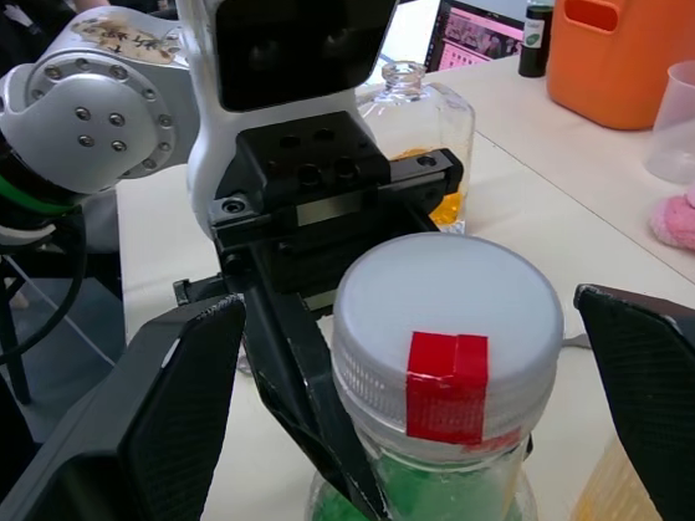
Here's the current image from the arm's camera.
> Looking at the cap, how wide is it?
3.5 centimetres
